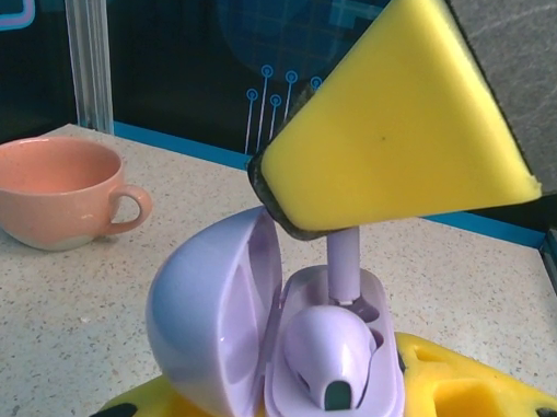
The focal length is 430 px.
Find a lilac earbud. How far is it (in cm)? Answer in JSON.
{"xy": [329, 346], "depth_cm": 5.7}
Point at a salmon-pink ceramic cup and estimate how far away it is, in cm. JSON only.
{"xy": [55, 215], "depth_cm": 35.9}
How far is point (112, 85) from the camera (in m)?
0.67
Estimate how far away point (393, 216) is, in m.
0.07
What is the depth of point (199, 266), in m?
0.06
